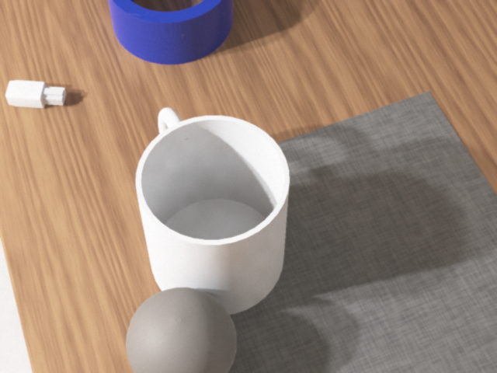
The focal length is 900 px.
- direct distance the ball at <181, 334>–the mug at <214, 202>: 5.5 in
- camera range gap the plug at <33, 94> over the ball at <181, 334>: 6.2 in
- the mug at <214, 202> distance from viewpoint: 24.9 in
